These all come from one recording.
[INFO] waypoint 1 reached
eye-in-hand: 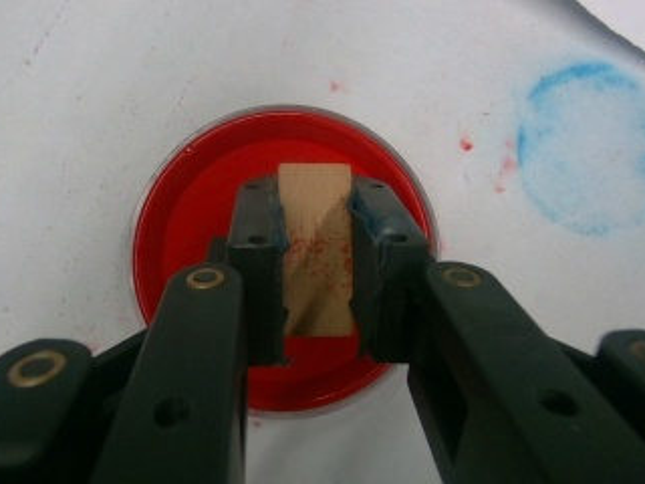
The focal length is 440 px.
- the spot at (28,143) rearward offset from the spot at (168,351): 63 mm
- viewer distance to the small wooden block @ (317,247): 100 mm
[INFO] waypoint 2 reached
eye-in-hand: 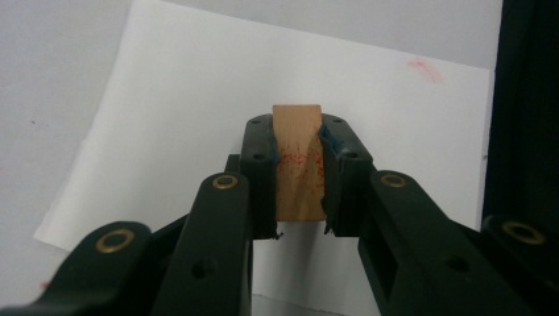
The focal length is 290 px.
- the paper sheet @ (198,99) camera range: 113 mm
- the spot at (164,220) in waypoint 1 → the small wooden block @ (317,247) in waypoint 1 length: 41 mm
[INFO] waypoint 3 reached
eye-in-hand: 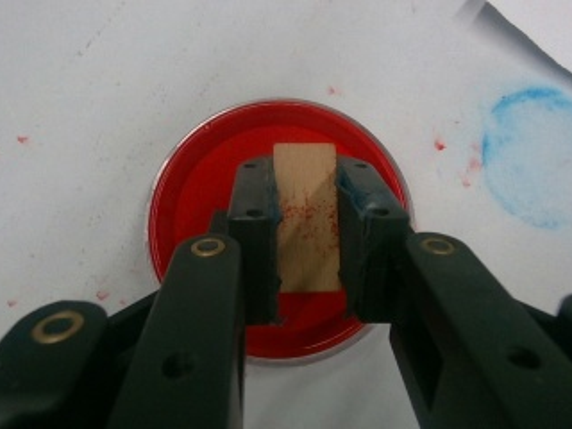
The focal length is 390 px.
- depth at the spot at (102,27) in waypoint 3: 140 mm
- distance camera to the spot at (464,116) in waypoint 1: 129 mm
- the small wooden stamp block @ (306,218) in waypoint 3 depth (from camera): 100 mm
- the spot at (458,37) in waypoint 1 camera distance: 130 mm
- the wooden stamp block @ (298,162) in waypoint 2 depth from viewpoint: 96 mm
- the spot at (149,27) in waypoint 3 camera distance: 140 mm
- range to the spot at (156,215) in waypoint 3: 112 mm
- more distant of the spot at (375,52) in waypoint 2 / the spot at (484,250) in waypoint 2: the spot at (375,52) in waypoint 2
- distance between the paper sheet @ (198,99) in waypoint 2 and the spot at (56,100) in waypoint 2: 57 mm
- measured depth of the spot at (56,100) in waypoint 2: 112 mm
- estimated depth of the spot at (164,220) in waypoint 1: 109 mm
